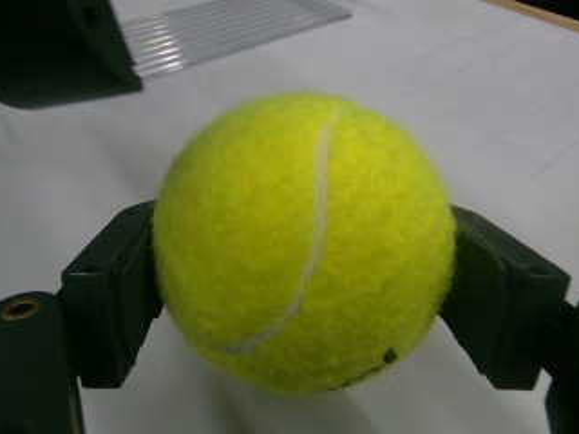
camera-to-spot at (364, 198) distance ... 54 millimeters.
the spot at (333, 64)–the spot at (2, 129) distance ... 212 millimeters.
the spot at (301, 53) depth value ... 288 millimeters.
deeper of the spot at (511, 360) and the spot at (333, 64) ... The spot at (333, 64).
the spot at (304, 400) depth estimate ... 123 millimeters.
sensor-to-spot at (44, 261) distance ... 149 millimeters.
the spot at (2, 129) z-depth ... 203 millimeters.
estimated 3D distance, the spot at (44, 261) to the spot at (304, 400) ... 112 millimeters.
